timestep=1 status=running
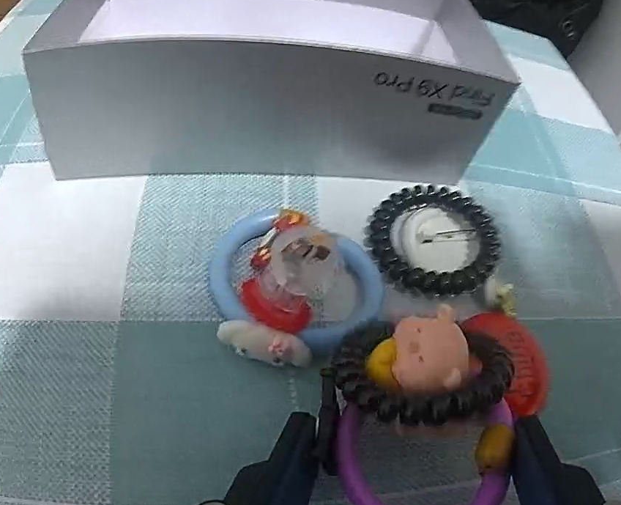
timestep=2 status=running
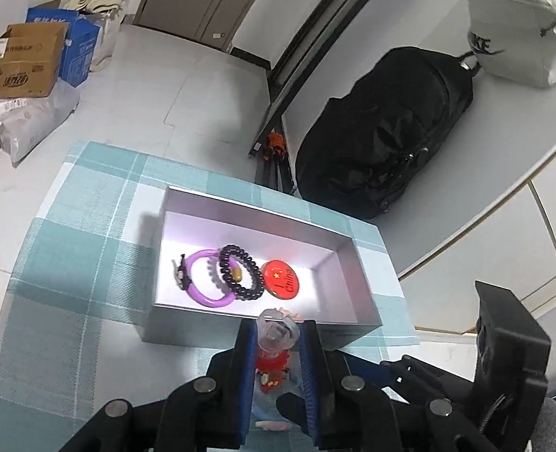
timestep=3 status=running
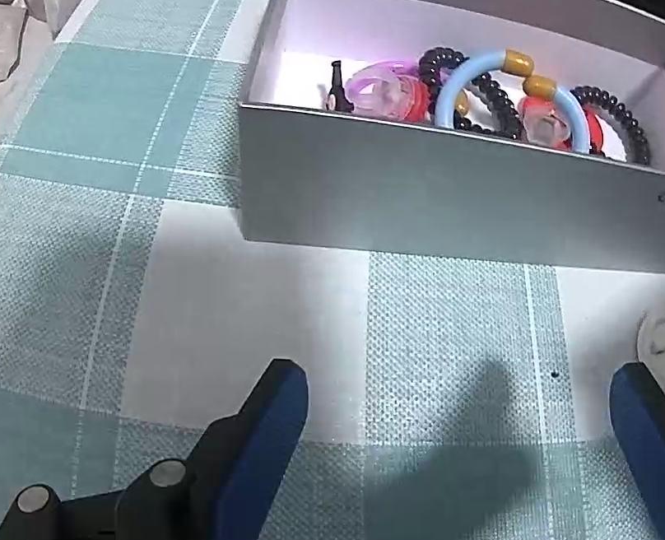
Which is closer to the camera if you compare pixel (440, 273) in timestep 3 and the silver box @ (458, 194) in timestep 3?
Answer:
I'd say the silver box @ (458, 194) in timestep 3.
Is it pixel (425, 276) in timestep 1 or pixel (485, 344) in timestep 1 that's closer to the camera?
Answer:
Pretty sure it's pixel (485, 344) in timestep 1.
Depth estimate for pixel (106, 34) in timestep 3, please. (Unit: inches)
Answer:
7.8 in.
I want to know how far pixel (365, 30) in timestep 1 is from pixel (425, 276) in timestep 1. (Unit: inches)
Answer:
approx 5.8 in
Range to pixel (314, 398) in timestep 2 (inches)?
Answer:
About 2.7 in.
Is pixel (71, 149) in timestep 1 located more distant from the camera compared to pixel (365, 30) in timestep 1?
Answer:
no
